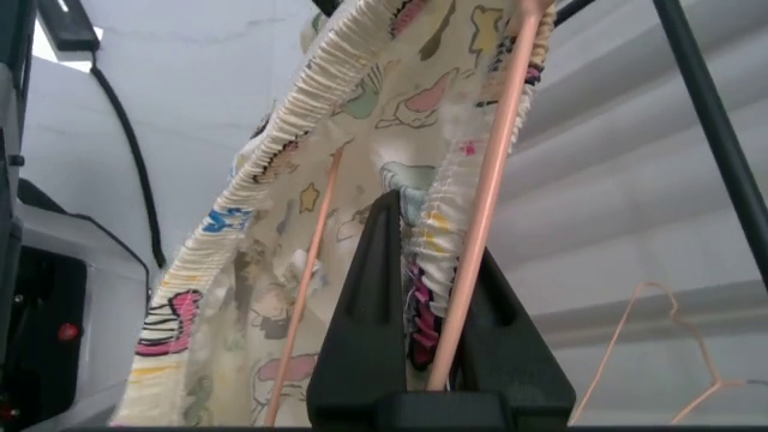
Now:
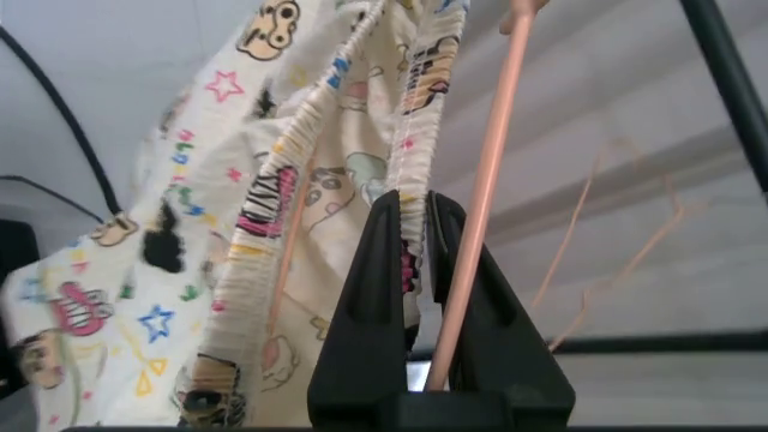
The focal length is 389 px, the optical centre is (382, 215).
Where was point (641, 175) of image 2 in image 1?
[677, 307]
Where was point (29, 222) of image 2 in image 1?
[85, 261]
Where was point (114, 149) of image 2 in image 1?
[170, 197]
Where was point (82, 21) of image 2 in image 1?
[170, 81]
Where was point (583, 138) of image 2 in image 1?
[619, 258]
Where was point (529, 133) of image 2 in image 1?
[564, 243]
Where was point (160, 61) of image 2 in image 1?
[227, 123]
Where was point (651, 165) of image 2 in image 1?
[688, 298]
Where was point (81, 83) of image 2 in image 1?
[156, 134]
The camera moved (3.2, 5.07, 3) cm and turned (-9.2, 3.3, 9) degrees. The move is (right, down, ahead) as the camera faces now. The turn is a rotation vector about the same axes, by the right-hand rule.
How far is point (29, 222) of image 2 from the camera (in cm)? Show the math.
Match in image 1: (85, 261)
Lens distortion: too large to triangulate
Depth by eye ≈ 67.7 cm
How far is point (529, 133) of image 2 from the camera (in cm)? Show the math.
Match in image 1: (564, 243)
Lens distortion: small
Without the rotation = (564, 243) rotated by (9.2, -3.3, -9) degrees = (536, 154)
Shift in y = 154 − 133 = 21 px
Pixels from centre = 154 − 215 = -61 px
Depth = (focal length × move down − pixels from centre × move ahead) ÷ shift = (389 × 5.07 − (-61) × 3) ÷ 21 = (1972.23 − (-183)) ÷ 21 = 2155.23 ÷ 21 = 102.6 cm
